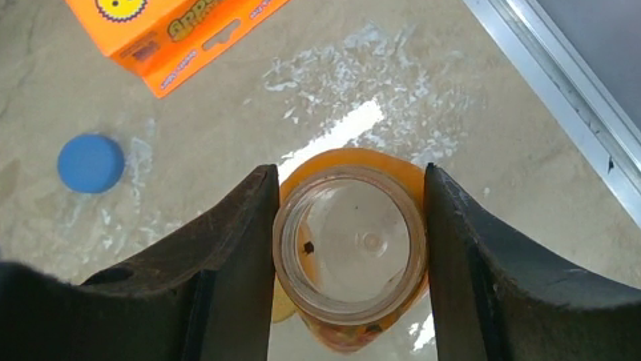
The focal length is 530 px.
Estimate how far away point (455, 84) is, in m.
0.301
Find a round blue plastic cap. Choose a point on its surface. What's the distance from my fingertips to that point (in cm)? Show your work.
Where the fingertips would meet: at (352, 179), depth ~ 14.9 cm
Round blue plastic cap: at (91, 161), depth ~ 28.2 cm
Forward = object depth - fingertip depth = 28.2 - 14.9 = 13.3 cm
Right of the fingertips ~ -14.3 cm
Down from the fingertips ~ 0.7 cm
Straight-line distance = sqrt(forward**2 + right**2 + down**2) = sqrt(13.3**2 + (-14.3)**2 + 0.7**2) = 19.5 cm
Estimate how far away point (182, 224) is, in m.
0.290
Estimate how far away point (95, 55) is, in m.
0.303
